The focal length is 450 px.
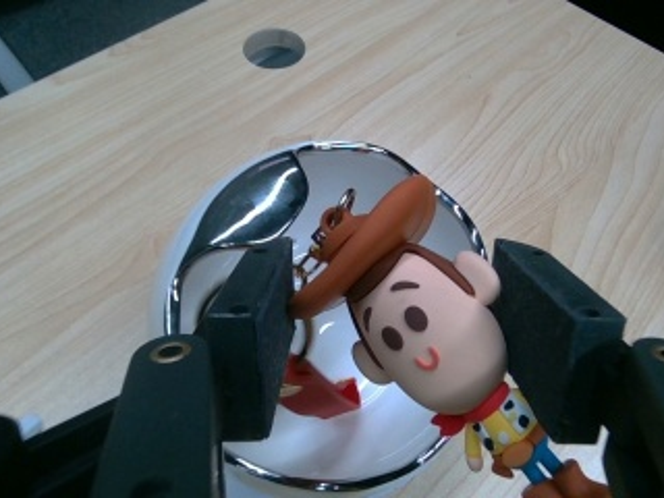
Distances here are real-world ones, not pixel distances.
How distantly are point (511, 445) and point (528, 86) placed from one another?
34.0cm

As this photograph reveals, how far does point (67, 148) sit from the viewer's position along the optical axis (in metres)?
0.308

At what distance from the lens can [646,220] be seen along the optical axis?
0.961ft

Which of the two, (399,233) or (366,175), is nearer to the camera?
(399,233)

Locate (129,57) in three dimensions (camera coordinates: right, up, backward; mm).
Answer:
(-156, 148, -352)

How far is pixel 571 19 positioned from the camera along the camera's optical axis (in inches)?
15.60

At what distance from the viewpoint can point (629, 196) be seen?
0.993 ft

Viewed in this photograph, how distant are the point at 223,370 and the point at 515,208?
0.265 m

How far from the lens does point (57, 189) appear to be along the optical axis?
292mm

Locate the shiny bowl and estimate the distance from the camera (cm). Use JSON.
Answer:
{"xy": [250, 208], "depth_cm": 14.7}

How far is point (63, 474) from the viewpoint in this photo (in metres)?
0.063

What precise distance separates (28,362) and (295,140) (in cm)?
20.5

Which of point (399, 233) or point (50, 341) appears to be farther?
point (50, 341)

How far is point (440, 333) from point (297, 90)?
0.960ft

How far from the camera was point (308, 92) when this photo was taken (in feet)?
1.115

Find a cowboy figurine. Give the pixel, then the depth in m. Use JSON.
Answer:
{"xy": [428, 330], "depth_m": 0.087}

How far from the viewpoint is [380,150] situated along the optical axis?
180mm

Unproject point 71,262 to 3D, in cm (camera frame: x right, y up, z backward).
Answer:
(-15.1, -0.8, -26.7)

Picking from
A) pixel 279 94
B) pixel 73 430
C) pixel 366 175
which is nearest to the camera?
pixel 73 430
